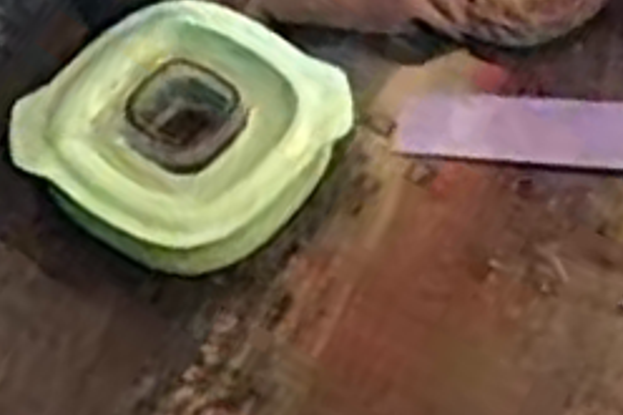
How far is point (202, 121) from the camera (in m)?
0.74
